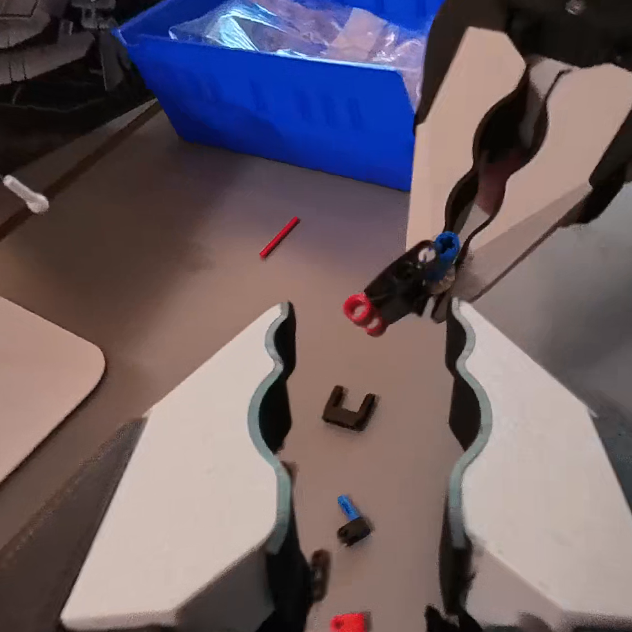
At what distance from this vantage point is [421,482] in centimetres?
26.1

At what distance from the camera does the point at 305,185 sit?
46.3cm

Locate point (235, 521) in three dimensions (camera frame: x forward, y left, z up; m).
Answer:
(0.073, 0.011, -0.029)

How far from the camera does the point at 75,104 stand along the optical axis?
1.924 feet

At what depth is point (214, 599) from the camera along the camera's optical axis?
0.063 metres

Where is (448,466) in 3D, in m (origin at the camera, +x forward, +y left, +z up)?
(0.263, -0.071, -0.081)

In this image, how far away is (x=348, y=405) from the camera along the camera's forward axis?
303 mm

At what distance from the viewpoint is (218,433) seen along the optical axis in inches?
3.54

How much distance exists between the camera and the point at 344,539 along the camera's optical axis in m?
0.242

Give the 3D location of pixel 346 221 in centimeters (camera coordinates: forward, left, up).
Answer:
(41.7, -2.7, 7.2)

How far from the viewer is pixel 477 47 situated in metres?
0.183

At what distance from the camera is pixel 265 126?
46.6cm
